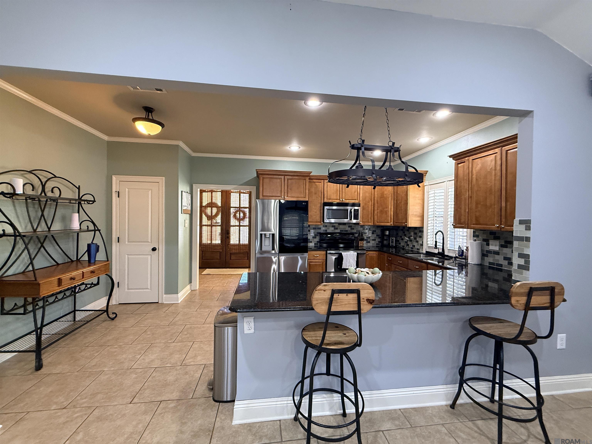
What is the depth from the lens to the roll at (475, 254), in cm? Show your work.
Edges: (475, 241), (474, 264)
Physical size across the line of sight ≈ 30.6 cm
Apparent size = √((475 − 474)² + (264 − 241)²) = 23 px
Focal length ≈ 240 px
Depth = focal length × physical size ÷ apparent size = 240 × 30.6 ÷ 23 = 319.3 cm
